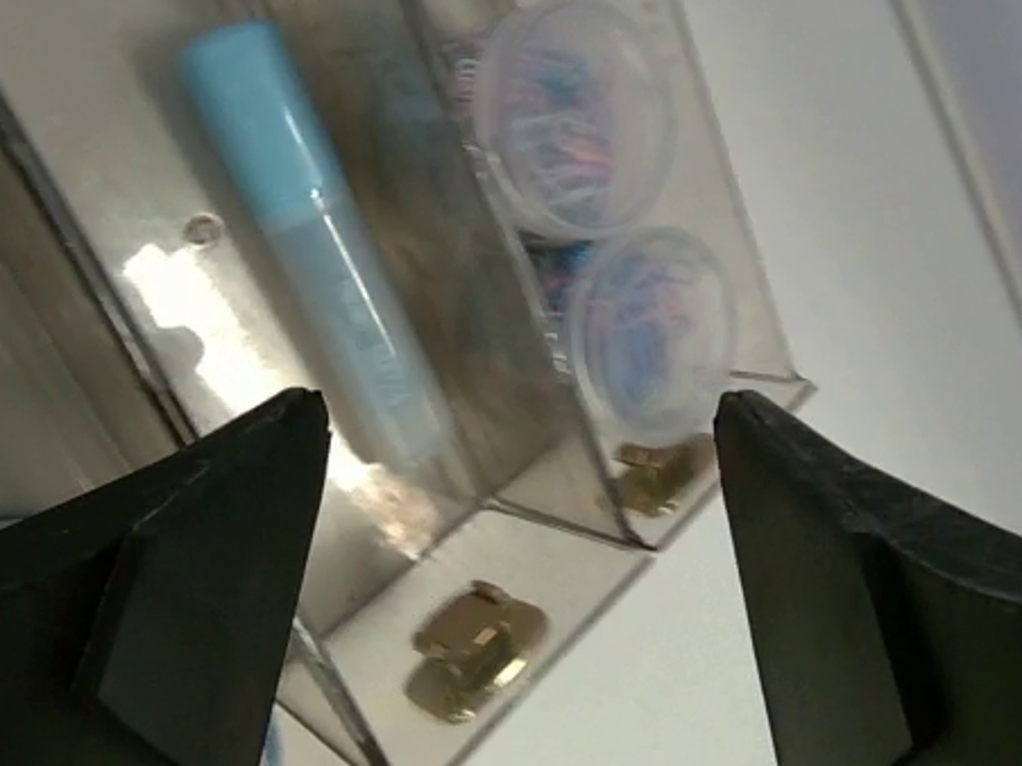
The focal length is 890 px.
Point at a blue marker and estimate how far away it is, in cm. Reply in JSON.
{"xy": [259, 116], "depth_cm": 20.4}
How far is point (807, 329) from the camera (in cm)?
38.0
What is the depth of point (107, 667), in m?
0.078
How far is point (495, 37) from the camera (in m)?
0.208
